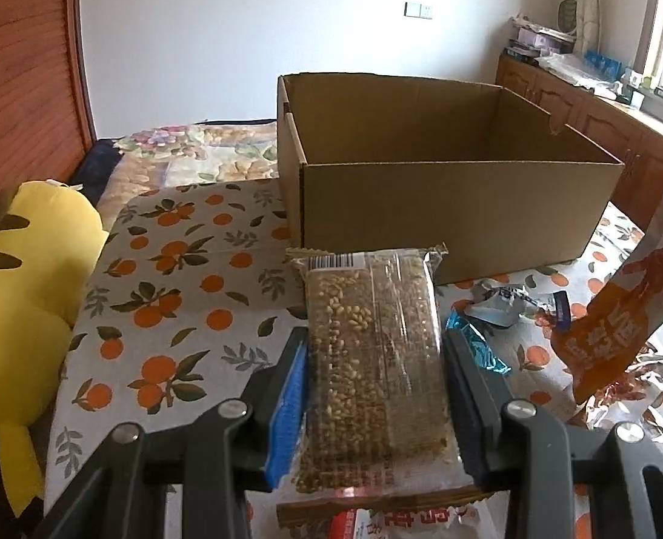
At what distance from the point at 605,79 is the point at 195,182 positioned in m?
1.913

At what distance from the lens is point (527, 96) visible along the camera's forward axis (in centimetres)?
173.8

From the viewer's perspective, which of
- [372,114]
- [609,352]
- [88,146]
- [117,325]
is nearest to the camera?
[609,352]

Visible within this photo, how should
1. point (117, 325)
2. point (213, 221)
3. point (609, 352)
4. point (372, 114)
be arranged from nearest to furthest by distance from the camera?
point (609, 352) < point (117, 325) < point (213, 221) < point (372, 114)

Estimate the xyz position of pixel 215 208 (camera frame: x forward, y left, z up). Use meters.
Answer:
(0.395, 0.130, 0.065)

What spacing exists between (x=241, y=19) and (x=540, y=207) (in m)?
1.913

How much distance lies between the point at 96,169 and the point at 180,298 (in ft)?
2.642

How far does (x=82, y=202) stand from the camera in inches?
18.71

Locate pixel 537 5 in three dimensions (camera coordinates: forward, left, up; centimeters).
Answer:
(164.3, -125.7, 166.9)

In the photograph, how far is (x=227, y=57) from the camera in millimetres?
1706

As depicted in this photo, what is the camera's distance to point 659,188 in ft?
3.363

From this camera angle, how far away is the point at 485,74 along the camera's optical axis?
6.461ft

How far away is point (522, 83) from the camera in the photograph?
1.754m

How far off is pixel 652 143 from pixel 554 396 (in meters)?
1.472

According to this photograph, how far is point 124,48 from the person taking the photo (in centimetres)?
152.6

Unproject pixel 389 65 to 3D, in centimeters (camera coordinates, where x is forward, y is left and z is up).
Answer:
(188.4, -30.6, 116.5)

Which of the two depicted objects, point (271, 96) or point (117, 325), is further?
point (271, 96)

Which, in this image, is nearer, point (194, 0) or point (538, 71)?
point (194, 0)

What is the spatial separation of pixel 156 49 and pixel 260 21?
1.938ft

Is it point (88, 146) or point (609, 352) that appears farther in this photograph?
point (88, 146)

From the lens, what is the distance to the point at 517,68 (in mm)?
1757

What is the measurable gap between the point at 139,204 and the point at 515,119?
0.483 meters

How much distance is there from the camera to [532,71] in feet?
5.410
